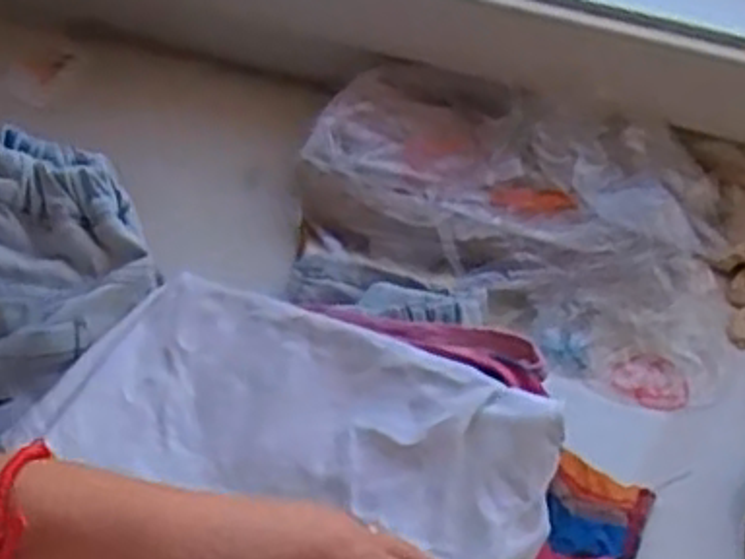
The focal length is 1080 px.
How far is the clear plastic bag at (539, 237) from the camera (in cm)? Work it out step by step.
Edges: (301, 165), (728, 309)
Real span ~ 28.5 cm
Apparent span = sqrt((728 - 301)**2 + (309 - 165)**2) = 451 px
Depth = focal length * real span / apparent span = 1080 * 28.5 / 451 = 68.2 cm
